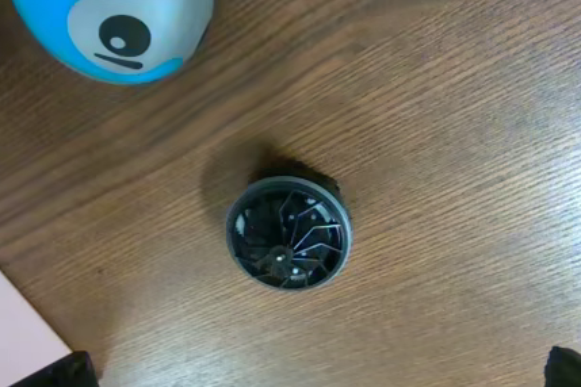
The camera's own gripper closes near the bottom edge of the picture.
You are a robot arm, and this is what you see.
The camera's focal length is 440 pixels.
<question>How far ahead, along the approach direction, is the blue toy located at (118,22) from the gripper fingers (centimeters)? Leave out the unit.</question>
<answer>6.1</answer>
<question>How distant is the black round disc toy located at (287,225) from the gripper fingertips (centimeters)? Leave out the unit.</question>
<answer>8.7</answer>
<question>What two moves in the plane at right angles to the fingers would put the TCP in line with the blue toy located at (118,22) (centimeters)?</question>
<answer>left: 5.3, then up: 6.9</answer>
